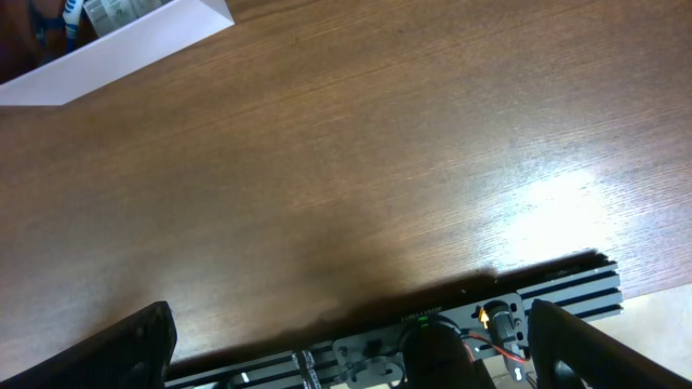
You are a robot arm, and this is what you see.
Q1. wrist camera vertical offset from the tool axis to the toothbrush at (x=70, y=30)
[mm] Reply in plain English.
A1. Estimate: 75mm up.

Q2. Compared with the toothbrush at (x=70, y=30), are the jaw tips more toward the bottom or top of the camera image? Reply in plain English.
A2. The jaw tips are nearer the bottom of the camera image than the toothbrush at (x=70, y=30).

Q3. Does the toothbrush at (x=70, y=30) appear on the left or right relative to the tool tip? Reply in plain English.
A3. Left, judging by the image.

